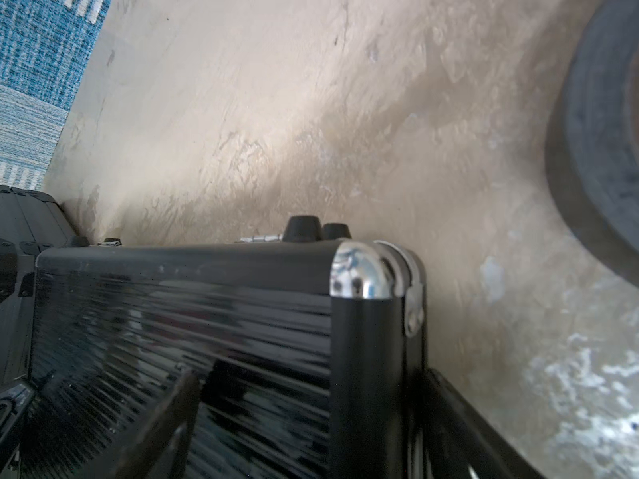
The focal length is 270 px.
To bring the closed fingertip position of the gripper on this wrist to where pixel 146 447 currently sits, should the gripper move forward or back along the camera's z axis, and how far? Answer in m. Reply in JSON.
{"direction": "back", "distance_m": 0.034}

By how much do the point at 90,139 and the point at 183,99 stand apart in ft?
0.704

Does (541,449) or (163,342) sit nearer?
(541,449)

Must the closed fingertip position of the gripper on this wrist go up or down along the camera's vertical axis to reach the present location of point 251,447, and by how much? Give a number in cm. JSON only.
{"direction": "down", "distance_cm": 1.8}

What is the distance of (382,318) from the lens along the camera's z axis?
7.9cm

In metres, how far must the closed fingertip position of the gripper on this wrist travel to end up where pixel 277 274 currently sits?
0.040

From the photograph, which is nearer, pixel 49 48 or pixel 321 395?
pixel 321 395

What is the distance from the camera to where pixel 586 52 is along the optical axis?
0.251 feet

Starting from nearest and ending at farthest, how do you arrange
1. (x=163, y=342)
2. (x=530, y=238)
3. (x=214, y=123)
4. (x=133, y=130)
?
(x=530, y=238) → (x=163, y=342) → (x=214, y=123) → (x=133, y=130)

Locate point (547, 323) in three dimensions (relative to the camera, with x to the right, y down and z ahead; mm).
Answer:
(82, 28, 101)

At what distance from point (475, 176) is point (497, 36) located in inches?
2.16

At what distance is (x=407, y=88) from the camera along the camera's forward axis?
13.2 centimetres

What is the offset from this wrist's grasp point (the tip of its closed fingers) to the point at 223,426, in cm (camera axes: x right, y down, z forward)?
(-3.4, 1.6, 0.6)

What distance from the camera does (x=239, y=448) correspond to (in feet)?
0.318

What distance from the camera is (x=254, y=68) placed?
0.188 metres

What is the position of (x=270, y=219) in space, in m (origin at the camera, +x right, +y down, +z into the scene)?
(-0.031, -0.012, 0.171)

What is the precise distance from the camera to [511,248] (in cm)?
10.7

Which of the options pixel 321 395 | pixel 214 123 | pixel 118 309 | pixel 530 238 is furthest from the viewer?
pixel 214 123

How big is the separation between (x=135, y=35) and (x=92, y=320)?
29.4 cm

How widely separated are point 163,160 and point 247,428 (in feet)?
0.757

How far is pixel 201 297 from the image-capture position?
0.116m

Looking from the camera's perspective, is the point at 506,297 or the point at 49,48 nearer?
the point at 506,297

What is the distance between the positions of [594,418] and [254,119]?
0.212 m

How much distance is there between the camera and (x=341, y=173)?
0.148 m

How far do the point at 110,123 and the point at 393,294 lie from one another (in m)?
0.389

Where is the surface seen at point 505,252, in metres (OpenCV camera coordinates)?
(0.072, 0.005, 0.108)

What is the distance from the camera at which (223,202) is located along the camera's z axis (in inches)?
7.70
